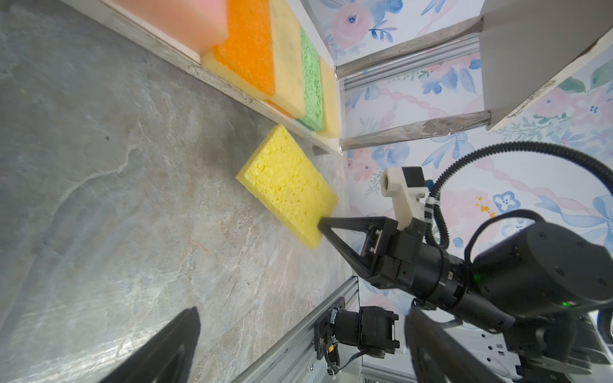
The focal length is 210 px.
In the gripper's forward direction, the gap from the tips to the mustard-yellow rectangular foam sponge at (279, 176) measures 14.7 centimeters.
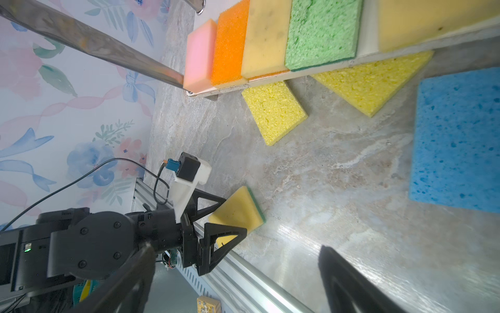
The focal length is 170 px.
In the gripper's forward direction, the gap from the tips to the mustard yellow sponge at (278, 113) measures 22.9 centimeters.
